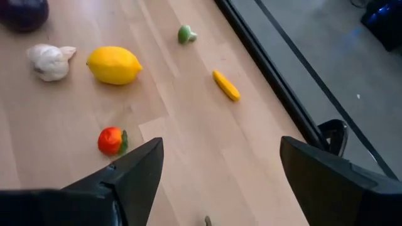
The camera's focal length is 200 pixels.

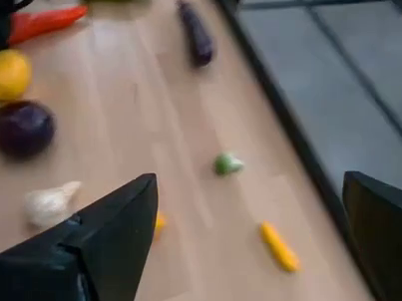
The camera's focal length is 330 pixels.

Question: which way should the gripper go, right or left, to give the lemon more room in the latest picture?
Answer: right

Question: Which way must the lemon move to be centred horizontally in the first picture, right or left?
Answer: right

